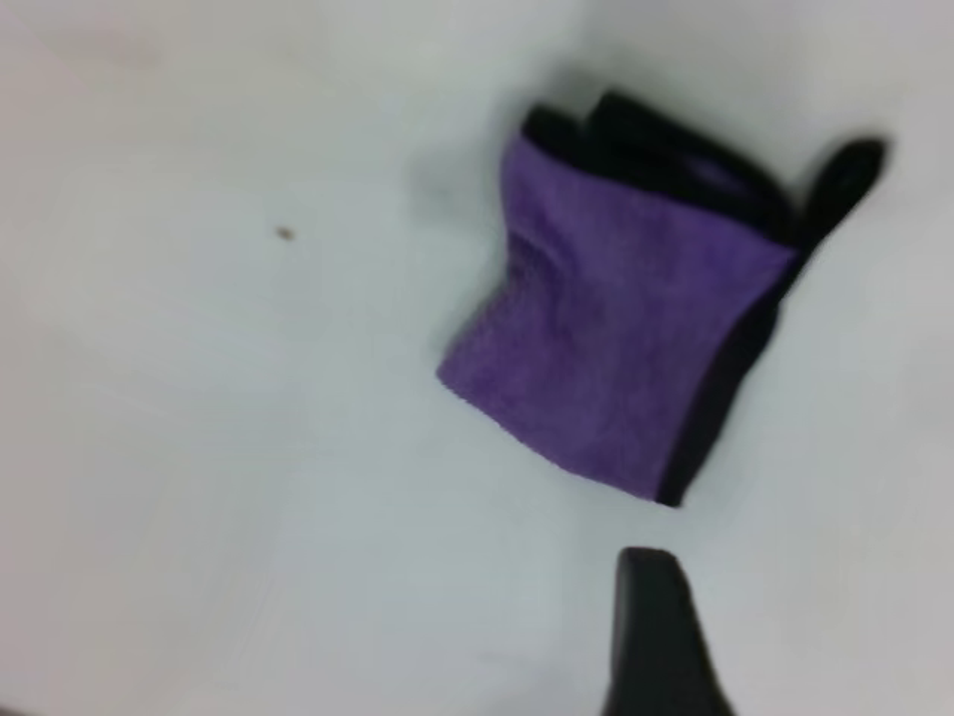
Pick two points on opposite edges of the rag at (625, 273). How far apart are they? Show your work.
Real size: about 13.2 cm
Endpoints: (523, 442), (707, 138)
Apparent size = sqrt((707 - 523)^2 + (442 - 138)^2) = 355 px
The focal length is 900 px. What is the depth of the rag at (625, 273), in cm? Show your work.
Distance = focal length * real size / apparent size = 900 * 13.2 / 355 = 33.5 cm
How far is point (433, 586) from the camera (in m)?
0.387
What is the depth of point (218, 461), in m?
0.363
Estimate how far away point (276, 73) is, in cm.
30.1
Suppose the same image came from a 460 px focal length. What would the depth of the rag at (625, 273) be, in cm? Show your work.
Distance = focal length * real size / apparent size = 460 * 13.2 / 355 = 17.1 cm
